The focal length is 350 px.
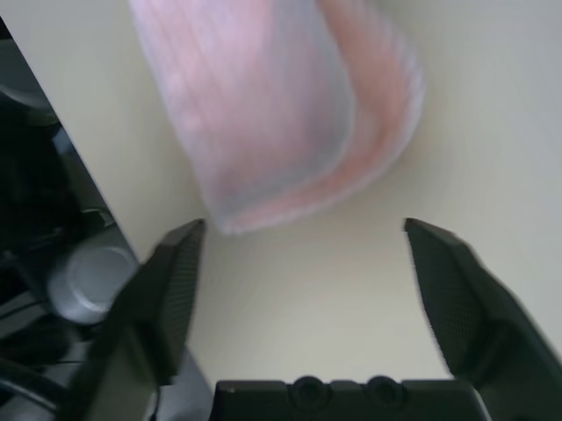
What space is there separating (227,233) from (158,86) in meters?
0.09

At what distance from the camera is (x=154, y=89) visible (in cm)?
19.3

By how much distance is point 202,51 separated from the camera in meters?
0.17

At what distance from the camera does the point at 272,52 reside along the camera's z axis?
0.17m

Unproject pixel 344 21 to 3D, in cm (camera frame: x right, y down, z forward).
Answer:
(3.4, -9.4, 17.0)

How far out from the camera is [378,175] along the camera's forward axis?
7.30 inches

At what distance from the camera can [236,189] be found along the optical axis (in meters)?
0.18

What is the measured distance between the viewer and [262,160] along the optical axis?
7.08 inches

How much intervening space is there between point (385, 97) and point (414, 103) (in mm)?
16

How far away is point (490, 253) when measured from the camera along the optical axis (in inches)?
7.48

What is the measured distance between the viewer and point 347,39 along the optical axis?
17.2cm

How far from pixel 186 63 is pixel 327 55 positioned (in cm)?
7.1

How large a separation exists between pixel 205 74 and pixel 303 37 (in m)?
0.05

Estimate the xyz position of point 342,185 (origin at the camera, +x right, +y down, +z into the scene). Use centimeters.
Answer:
(3.6, -1.3, 18.6)

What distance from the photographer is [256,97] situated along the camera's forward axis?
0.17 m

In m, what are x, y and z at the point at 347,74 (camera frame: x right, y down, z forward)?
(0.036, -0.069, 0.174)

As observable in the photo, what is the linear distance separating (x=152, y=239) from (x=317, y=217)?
0.10 meters

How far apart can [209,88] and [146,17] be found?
47 mm
